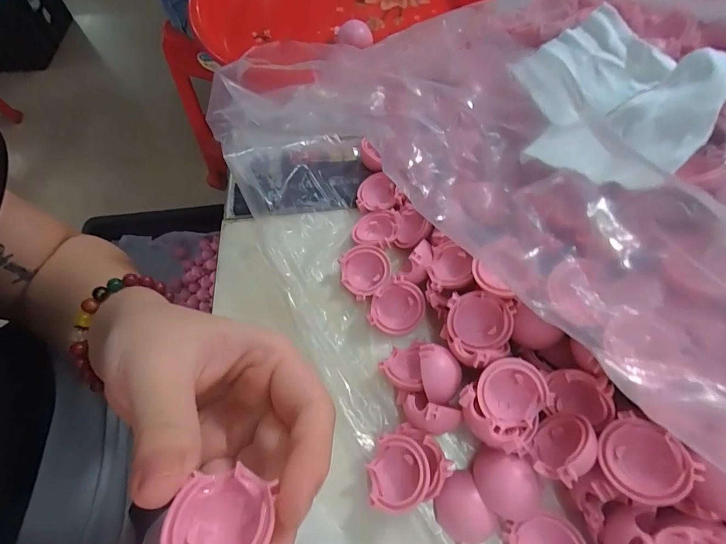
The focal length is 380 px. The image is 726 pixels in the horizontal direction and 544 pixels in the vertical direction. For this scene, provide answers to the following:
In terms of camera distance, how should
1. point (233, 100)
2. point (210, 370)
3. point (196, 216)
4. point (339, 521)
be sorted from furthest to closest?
point (196, 216) → point (233, 100) → point (339, 521) → point (210, 370)

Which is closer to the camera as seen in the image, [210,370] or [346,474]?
[210,370]

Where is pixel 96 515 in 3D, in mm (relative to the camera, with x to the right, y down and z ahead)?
(-193, 176, 278)

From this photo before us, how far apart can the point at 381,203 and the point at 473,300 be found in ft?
0.30

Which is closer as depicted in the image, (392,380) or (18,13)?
(392,380)

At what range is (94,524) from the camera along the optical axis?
27.4cm

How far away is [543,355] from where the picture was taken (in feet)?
0.63

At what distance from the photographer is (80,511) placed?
274 millimetres

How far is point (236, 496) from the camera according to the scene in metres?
0.12

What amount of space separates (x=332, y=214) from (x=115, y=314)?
13.9 cm

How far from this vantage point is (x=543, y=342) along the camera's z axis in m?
0.18

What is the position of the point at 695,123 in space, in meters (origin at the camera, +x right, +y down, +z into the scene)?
(0.143, -0.064, 0.166)

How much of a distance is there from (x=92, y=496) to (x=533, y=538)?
30.1cm

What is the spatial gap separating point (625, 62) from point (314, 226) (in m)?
0.19

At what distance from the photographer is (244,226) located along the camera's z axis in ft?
0.83

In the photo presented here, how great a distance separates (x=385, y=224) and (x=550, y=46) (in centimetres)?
13.9

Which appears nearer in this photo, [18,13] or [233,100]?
[233,100]

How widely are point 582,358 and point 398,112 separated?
16.5 cm

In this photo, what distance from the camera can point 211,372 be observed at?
154 millimetres

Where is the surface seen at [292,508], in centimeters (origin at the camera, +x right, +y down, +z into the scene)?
(-1.9, 6.5, 10.6)

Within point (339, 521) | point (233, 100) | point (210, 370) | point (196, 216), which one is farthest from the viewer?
point (196, 216)

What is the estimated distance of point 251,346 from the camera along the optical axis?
158 millimetres

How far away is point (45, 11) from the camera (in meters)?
1.38
